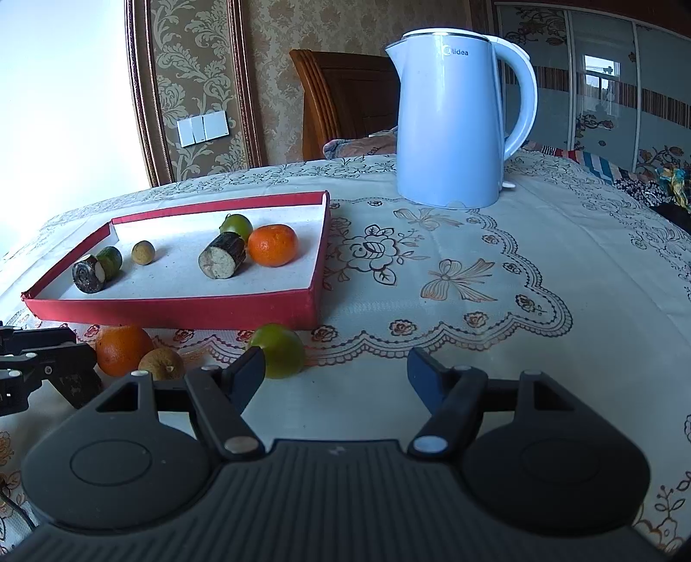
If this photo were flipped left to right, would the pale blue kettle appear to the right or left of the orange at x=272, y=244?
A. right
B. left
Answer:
B
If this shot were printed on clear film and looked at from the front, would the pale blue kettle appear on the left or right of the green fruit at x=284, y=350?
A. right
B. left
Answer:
A
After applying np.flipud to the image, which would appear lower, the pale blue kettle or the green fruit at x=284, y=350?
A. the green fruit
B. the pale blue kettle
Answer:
B
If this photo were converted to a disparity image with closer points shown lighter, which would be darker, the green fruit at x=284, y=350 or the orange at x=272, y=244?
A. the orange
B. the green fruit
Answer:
A
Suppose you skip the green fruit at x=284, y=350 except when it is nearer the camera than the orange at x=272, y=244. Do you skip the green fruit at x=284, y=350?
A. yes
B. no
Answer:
B
